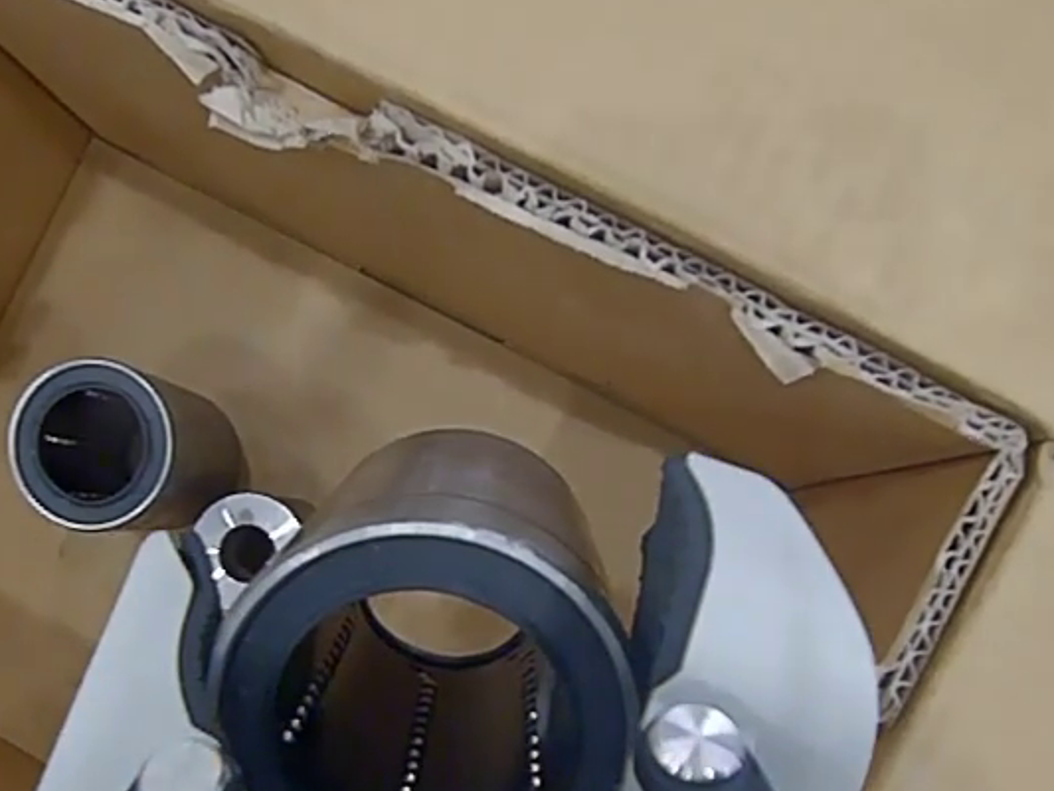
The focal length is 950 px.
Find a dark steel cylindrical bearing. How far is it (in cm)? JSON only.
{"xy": [111, 449], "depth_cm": 30.7}
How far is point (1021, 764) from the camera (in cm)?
17.5
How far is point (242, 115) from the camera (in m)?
0.202
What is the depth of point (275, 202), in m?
0.301
